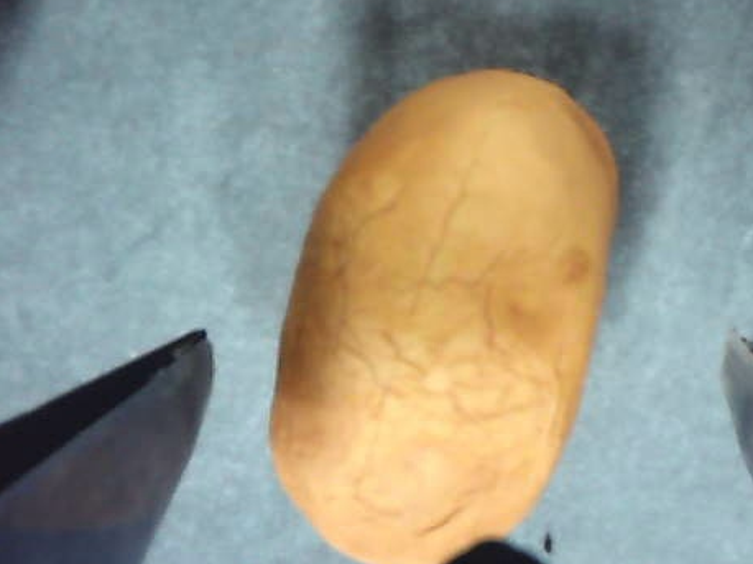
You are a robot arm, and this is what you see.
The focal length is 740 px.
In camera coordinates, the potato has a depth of 113 millimeters.
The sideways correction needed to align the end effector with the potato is 5 millimeters left.
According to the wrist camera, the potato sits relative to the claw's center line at 20 millimeters up.
